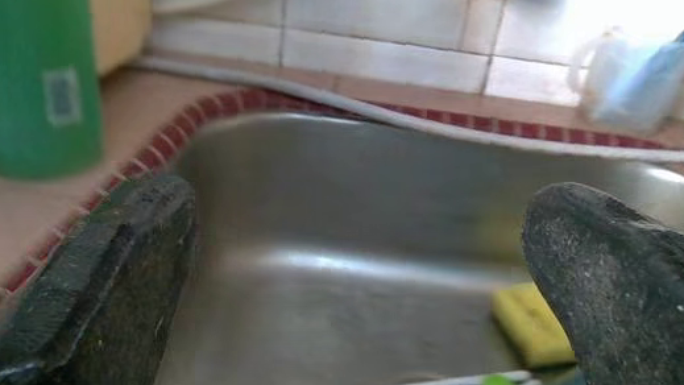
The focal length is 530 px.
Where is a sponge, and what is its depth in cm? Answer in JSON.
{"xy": [522, 311], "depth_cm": 42.3}
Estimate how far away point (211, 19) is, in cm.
48.6
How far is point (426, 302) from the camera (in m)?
0.453
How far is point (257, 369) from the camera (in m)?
0.379
